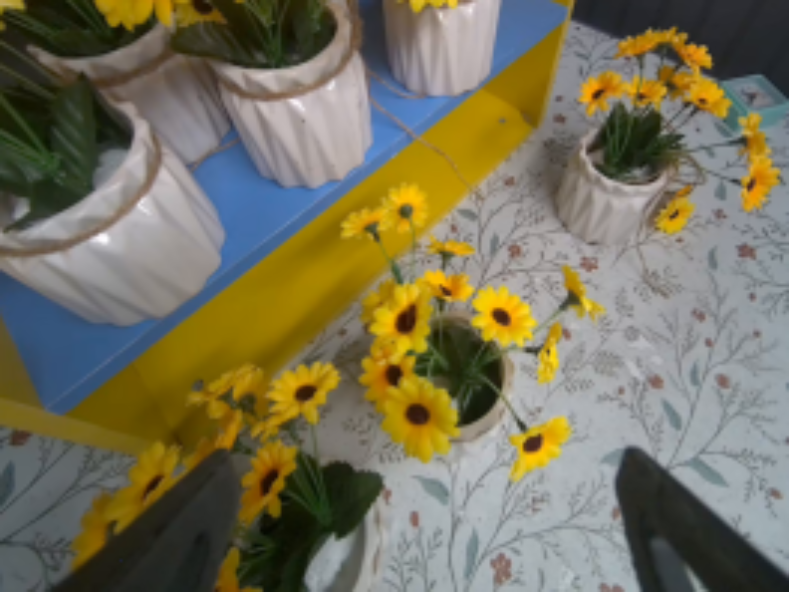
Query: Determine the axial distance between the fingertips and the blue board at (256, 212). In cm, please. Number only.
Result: 17.8
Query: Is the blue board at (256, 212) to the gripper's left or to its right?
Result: left
